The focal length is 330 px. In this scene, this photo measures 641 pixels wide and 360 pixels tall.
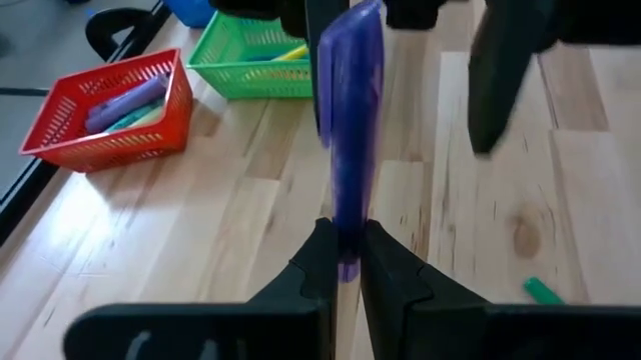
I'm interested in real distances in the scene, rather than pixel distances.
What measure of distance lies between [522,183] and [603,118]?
9.4 centimetres

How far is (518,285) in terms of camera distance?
0.213m

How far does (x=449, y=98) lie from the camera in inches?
12.11

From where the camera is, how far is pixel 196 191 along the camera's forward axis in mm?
310

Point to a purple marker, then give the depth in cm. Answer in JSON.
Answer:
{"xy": [350, 130], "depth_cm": 8.0}

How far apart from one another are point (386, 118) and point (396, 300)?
0.264 m

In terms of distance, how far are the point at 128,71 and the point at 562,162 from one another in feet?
1.415

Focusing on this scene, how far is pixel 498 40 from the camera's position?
8.1cm

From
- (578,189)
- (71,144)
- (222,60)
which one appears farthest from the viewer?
(222,60)

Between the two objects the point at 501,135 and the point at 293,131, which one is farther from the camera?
the point at 293,131

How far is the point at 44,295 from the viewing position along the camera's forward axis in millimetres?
283

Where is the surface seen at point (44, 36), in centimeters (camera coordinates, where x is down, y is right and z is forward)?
(-113.0, -212.6, 245.9)

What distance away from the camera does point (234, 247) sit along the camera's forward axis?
10.65 inches

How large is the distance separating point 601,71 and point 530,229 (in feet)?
0.586

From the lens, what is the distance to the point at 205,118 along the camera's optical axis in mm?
362

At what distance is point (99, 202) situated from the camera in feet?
1.075

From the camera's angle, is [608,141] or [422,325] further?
[608,141]

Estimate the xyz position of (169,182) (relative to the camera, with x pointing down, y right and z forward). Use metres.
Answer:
(-0.001, -0.153, 0.323)
